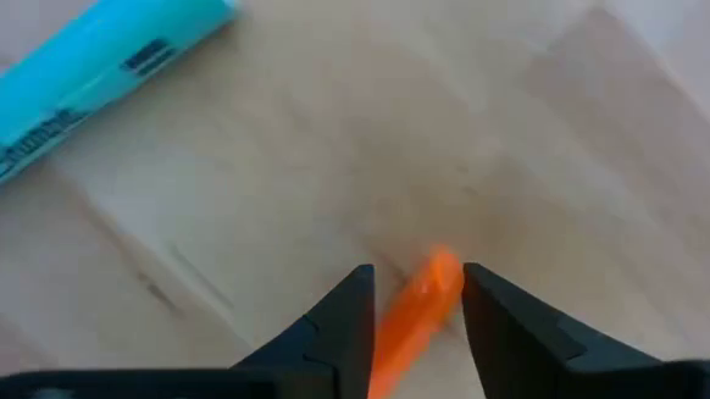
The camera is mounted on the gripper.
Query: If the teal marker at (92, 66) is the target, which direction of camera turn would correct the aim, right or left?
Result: left
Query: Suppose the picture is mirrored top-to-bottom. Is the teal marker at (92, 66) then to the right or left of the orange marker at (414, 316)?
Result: left
